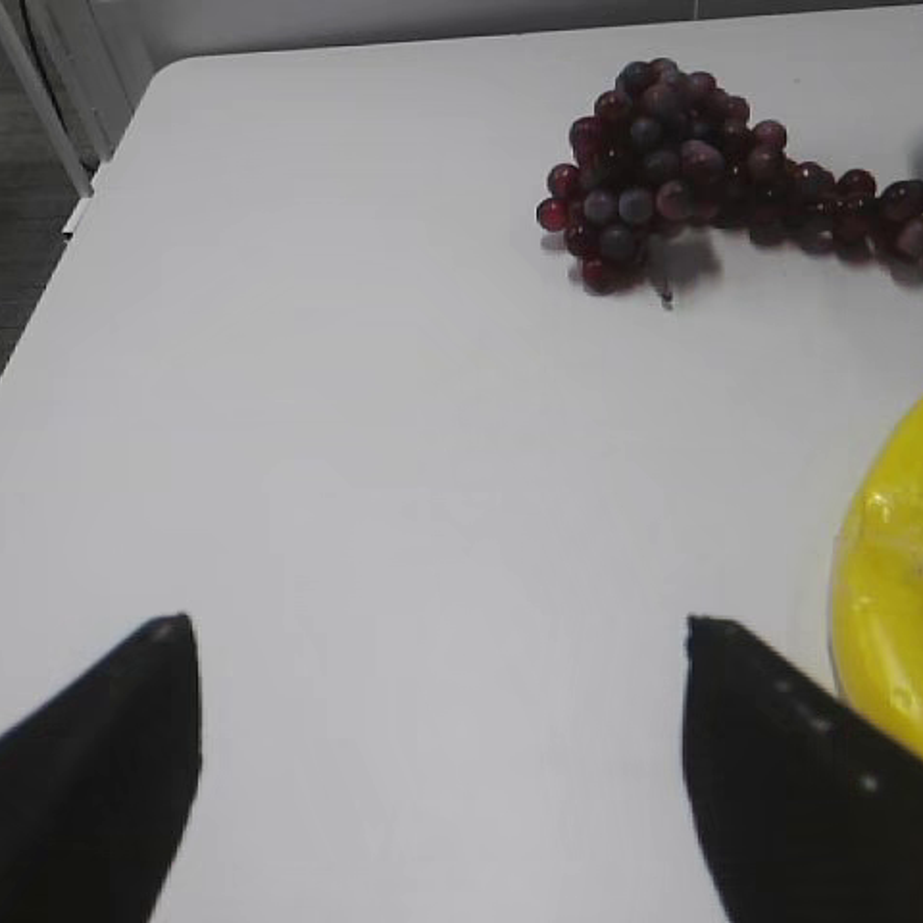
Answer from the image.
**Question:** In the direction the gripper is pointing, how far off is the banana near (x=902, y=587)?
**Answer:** Projected onto the approach axis, the distance from the fingertips to the banana near (x=902, y=587) comes to 0.176 m.

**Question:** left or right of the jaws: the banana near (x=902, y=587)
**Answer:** To reach the banana near (x=902, y=587), the hand has to go right.

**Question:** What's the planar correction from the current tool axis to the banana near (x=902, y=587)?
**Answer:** In the tool frame, pointing the fingers straight at the banana near (x=902, y=587) calls for a shift of 0.157 m right and 0.089 m down.

